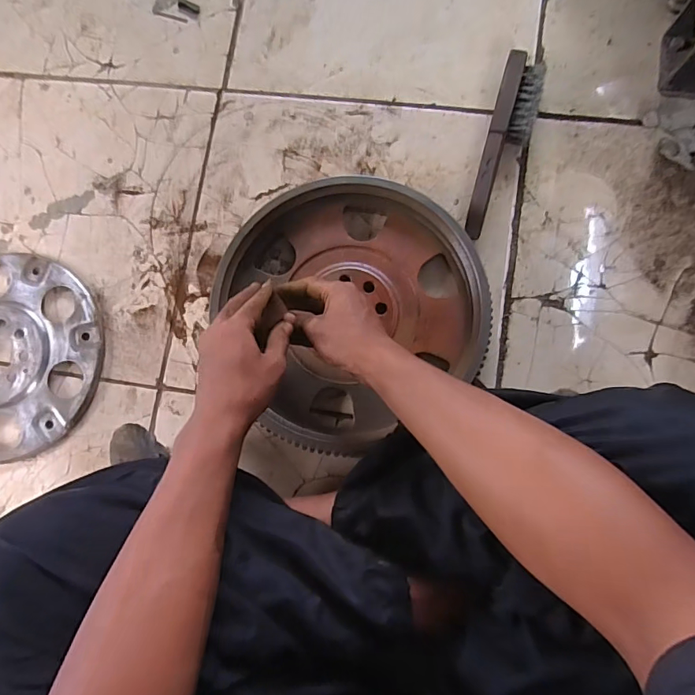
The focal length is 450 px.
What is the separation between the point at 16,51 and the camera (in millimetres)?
649

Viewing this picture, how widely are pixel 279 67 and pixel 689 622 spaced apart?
0.69m

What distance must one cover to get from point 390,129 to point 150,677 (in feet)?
1.95

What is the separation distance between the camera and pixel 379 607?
0.39 metres

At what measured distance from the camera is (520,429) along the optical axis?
30.7cm

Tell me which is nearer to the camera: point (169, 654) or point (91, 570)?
point (169, 654)

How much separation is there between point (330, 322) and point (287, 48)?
42.8cm

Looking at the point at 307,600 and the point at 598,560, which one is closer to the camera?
the point at 598,560

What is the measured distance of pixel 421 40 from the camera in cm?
58.6

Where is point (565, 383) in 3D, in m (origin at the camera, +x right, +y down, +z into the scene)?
(0.251, 0.041, 0.524)

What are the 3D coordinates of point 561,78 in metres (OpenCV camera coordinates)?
(0.265, -0.334, 0.564)

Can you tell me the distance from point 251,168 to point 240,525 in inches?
17.23

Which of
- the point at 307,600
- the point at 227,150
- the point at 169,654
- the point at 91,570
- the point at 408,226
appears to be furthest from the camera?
the point at 227,150

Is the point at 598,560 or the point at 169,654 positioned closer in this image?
the point at 598,560

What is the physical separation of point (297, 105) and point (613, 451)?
543 millimetres

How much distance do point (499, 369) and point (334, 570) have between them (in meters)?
0.29

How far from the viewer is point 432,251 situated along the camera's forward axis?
0.54 metres

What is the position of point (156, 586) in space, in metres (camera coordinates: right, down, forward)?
(-0.129, 0.161, 0.306)

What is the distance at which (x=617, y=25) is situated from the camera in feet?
1.86

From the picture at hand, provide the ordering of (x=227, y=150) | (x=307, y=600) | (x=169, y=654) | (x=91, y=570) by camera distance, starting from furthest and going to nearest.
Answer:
(x=227, y=150)
(x=307, y=600)
(x=91, y=570)
(x=169, y=654)

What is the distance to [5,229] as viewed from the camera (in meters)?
0.62

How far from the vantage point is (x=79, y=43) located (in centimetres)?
63.7

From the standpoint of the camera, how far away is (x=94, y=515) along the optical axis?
0.37 meters
